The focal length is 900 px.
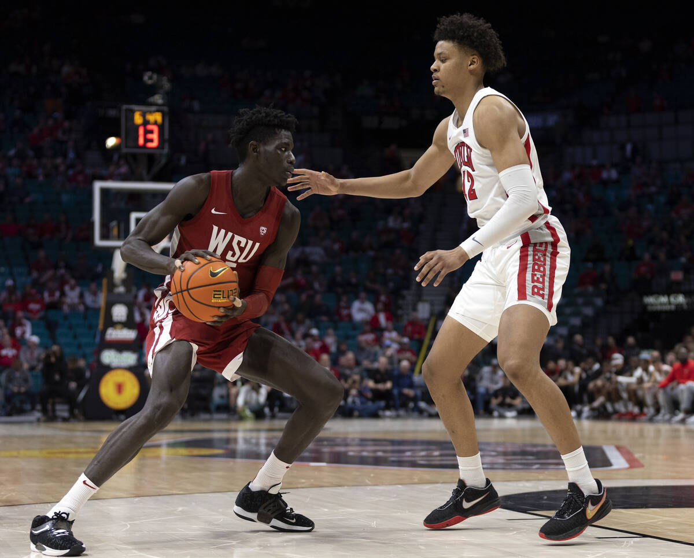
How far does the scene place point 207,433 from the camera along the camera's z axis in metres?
11.1

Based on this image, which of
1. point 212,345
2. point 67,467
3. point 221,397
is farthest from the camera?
point 221,397

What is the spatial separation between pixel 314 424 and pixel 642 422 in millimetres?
11295

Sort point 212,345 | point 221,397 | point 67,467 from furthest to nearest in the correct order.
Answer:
point 221,397, point 67,467, point 212,345

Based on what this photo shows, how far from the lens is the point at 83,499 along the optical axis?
370 cm

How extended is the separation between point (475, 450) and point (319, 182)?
159 cm

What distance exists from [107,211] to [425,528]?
8.99 metres

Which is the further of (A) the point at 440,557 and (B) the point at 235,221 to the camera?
(B) the point at 235,221

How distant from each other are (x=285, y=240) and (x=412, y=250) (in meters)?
17.6

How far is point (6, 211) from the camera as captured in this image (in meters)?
19.0

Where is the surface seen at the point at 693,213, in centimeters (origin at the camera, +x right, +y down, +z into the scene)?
(785, -149, 2048)

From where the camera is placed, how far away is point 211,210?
14.1ft

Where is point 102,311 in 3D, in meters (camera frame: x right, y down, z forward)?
(-3.54, 0.48, 13.05)

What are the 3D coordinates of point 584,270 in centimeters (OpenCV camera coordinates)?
(530, -19, 2019)

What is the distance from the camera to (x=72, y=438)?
10266 millimetres

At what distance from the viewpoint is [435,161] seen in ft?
15.5

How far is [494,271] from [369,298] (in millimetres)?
15590

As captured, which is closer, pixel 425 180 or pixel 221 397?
pixel 425 180

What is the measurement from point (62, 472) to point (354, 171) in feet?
60.9

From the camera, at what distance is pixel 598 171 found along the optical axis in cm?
2309

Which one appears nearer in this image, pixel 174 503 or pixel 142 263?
pixel 142 263

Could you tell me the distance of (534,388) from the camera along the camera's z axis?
402 centimetres

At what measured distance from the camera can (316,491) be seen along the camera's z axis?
219 inches
